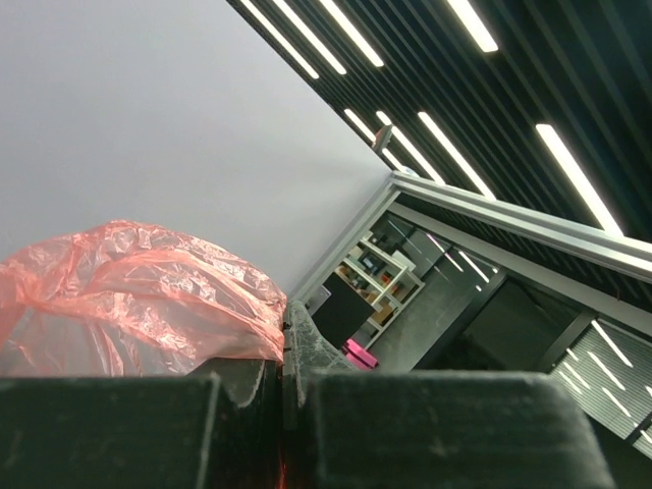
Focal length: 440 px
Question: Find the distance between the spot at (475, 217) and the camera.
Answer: Estimated at 720 mm.

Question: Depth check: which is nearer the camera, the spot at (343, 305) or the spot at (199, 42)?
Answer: It looks like the spot at (199, 42) is nearer.

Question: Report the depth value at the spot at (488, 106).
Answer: 2874 mm from the camera.

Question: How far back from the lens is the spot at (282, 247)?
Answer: The depth is 906 mm.

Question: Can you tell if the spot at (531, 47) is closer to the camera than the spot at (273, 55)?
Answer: No.

